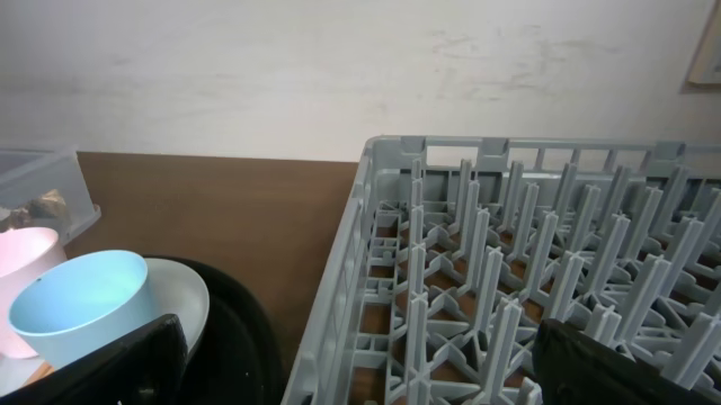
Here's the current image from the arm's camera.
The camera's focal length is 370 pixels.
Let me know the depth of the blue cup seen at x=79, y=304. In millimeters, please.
Roughly 265 millimeters.
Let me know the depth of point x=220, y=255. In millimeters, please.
Roughly 419 millimeters.
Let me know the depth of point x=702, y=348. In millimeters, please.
Roughly 205 millimeters.
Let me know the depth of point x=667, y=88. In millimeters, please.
Roughly 511 millimeters.
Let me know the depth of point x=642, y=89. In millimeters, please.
Roughly 517 millimeters.
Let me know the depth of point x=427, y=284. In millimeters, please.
Roughly 355 millimeters.
